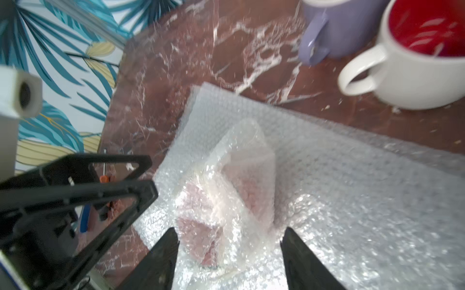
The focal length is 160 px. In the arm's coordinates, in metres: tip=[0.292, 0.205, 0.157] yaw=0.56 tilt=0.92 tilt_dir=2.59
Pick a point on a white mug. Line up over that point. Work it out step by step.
White mug: at (415, 81)
Spot straight below the gripper: (285, 218)
Offset right in the image ≈ 0.131 m
Offset up in the image ≈ 0.108 m
Image right, in the arm's axes = (cos(yaw), sin(yaw)) = (cos(0.56), sin(0.56)) = (0.847, 0.531)
Image up, in the arm's axes = (-sin(yaw), cos(yaw)) = (-0.531, 0.847)
Move = offset right × image right + offset up × image up = 0.131 × (0.847, 0.531) + 0.108 × (-0.531, 0.847) = (0.054, 0.161) m
New position = tip + move = (0.292, 0.205) + (0.054, 0.161) = (0.346, 0.366) m
Length of the move = √(0.054² + 0.161²) = 0.170 m
Lined up already (within 0.02 m)? 0.170 ≥ 0.02, so no
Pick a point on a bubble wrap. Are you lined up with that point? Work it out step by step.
Bubble wrap: at (370, 197)
Spot straight below the gripper: (285, 218)
Offset right in the image ≈ 0.091 m
Offset up in the image ≈ 0.022 m
Image right, in the arm's axes = (cos(yaw), sin(yaw)) = (cos(0.56), sin(0.56)) = (0.847, 0.531)
Image up, in the arm's axes = (-sin(yaw), cos(yaw)) = (-0.531, 0.847)
Move = offset right × image right + offset up × image up = 0.091 × (0.847, 0.531) + 0.022 × (-0.531, 0.847) = (0.065, 0.067) m
New position = tip + move = (0.292, 0.205) + (0.065, 0.067) = (0.357, 0.272) m
Length of the move = √(0.065² + 0.067²) = 0.093 m
Lined up (within 0.02 m)? 0.093 ≥ 0.02, so no
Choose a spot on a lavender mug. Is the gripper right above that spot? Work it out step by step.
Lavender mug: at (343, 22)
Spot straight below the gripper: (285, 218)
Offset right in the image ≈ 0.093 m
Offset up in the image ≈ 0.180 m
Image right, in the arm's axes = (cos(yaw), sin(yaw)) = (cos(0.56), sin(0.56)) = (0.847, 0.531)
Image up, in the arm's axes = (-sin(yaw), cos(yaw)) = (-0.531, 0.847)
Move = offset right × image right + offset up × image up = 0.093 × (0.847, 0.531) + 0.180 × (-0.531, 0.847) = (-0.017, 0.202) m
New position = tip + move = (0.292, 0.205) + (-0.017, 0.202) = (0.275, 0.407) m
Length of the move = √((-0.017)² + 0.202²) = 0.203 m
Lined up (within 0.02 m)? 0.203 ≥ 0.02, so no
